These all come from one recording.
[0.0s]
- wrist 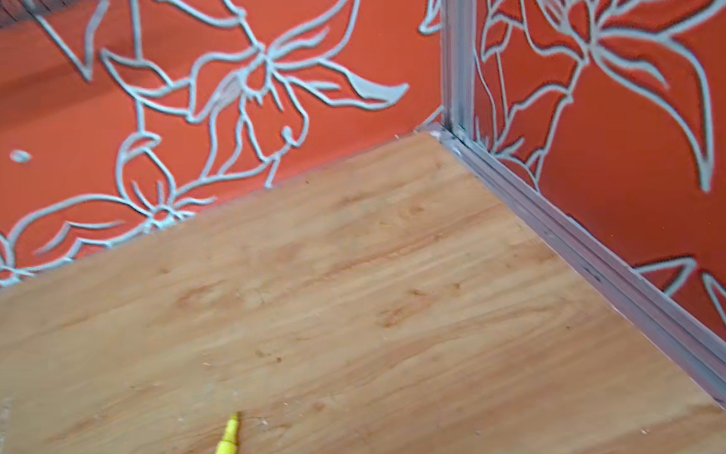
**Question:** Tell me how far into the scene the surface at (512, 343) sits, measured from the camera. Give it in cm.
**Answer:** ~35.6 cm

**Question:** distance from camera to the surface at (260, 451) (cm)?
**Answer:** ~31.5 cm

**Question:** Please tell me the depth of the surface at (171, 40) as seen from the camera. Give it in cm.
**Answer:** ~50.4 cm

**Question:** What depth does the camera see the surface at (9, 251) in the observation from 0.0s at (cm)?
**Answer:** ~54.5 cm

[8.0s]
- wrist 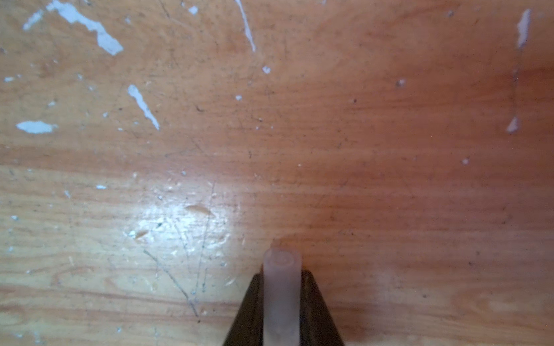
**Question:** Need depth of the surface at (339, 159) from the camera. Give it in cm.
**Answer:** ~8.9 cm

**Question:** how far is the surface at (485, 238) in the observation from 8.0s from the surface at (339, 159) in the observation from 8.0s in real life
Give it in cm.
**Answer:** ~6.8 cm

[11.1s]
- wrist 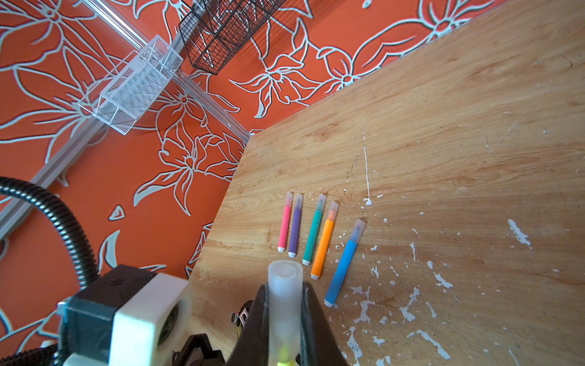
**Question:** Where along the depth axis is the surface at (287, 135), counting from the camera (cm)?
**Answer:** ~69.1 cm

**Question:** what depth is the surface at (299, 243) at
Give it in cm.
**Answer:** ~41.4 cm

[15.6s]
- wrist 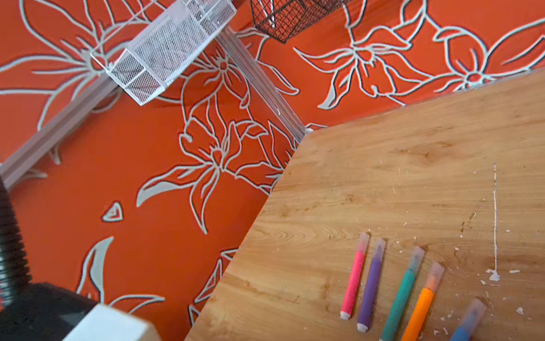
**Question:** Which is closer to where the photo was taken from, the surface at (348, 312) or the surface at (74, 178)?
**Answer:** The surface at (348, 312)

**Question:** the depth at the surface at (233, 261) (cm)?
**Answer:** ~74.6 cm

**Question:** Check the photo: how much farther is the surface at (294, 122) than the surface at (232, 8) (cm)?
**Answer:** ~22.7 cm

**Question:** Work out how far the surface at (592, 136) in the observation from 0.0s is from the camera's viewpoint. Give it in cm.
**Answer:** ~46.1 cm

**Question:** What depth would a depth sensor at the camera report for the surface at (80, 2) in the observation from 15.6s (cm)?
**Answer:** ~68.1 cm

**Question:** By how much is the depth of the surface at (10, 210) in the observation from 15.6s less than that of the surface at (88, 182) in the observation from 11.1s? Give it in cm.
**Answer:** 40.9 cm

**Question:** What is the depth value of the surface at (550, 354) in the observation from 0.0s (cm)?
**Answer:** ~34.5 cm

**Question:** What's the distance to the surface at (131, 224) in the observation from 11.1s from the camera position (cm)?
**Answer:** ~60.4 cm

